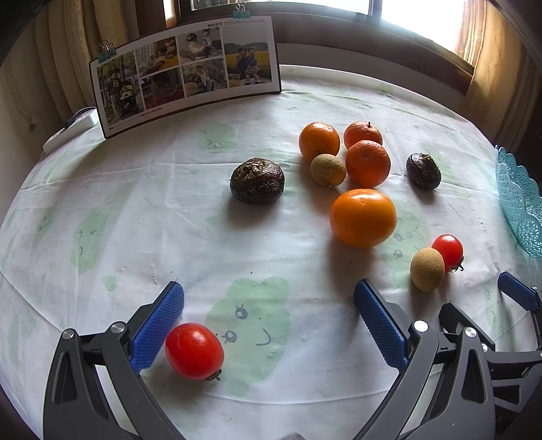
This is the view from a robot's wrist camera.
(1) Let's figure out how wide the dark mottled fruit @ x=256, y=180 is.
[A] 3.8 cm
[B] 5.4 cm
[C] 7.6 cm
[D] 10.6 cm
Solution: A
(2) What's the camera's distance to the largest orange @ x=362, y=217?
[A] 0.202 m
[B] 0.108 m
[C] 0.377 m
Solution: B
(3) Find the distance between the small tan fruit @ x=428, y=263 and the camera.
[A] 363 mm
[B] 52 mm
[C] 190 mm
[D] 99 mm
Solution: D
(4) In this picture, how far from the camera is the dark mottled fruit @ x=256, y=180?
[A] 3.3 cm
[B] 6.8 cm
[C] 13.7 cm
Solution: C
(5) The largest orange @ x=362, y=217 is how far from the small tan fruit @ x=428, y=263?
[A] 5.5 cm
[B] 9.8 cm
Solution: A
